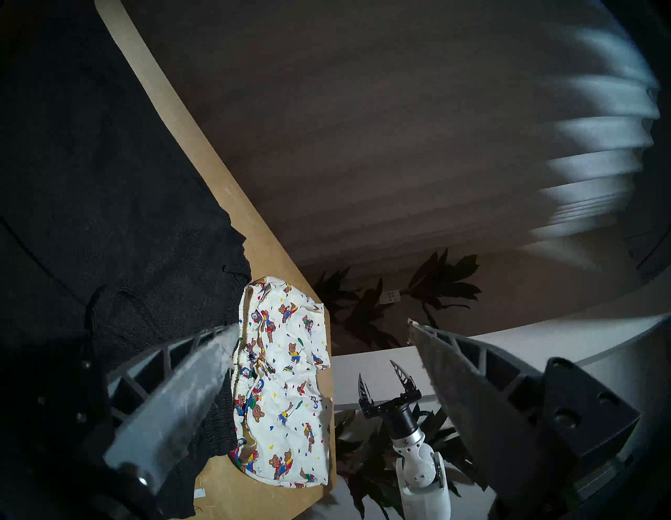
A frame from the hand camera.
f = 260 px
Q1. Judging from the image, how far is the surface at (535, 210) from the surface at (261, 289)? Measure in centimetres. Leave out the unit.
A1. 167.3

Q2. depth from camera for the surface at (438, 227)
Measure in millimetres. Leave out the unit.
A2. 1440

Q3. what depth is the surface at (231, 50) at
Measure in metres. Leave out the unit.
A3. 0.686

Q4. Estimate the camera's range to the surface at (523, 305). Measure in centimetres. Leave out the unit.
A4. 150.2

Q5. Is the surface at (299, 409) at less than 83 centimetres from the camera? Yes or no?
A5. Yes.

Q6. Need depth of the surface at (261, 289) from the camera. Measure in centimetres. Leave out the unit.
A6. 46.4

